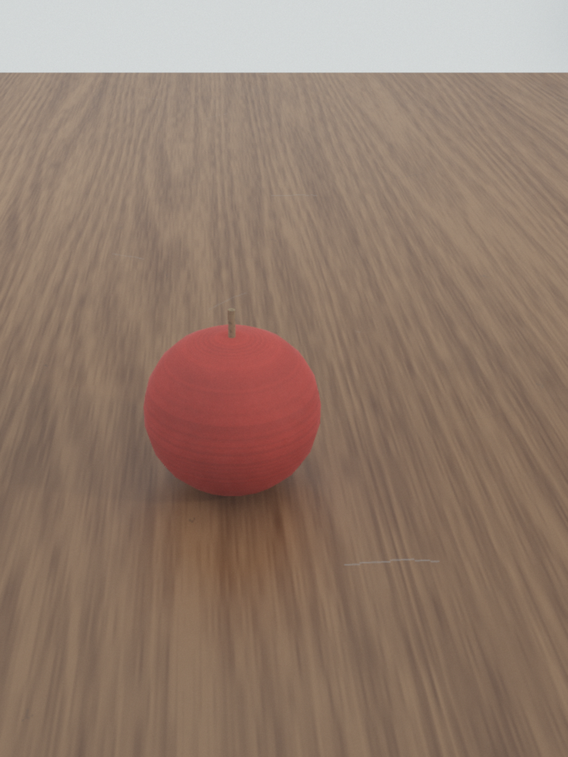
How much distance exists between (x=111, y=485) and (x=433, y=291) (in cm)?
22.8

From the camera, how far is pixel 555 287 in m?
0.525

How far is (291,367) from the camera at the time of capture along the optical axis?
1.098ft

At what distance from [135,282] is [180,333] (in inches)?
2.64

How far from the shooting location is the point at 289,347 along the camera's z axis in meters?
0.344

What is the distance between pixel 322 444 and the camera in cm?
38.6

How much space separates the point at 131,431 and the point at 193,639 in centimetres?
12.0

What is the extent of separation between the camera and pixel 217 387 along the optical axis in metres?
0.322

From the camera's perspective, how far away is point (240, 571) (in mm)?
319

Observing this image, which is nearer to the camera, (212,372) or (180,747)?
(180,747)

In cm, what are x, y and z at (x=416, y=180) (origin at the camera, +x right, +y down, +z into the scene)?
(9.2, -13.7, 68.5)

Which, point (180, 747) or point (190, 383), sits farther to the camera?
point (190, 383)

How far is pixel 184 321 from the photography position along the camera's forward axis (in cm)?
48.1

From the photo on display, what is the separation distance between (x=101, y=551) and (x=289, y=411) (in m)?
0.078

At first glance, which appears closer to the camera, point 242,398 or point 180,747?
point 180,747

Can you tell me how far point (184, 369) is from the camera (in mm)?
329

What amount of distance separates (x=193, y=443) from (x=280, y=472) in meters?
0.033

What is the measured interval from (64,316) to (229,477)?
189 mm

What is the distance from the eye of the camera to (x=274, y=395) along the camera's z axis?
325 mm

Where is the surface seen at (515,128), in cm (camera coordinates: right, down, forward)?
(19.1, -20.6, 81.3)

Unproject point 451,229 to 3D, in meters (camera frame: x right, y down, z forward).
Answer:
(0.102, -0.091, 0.600)
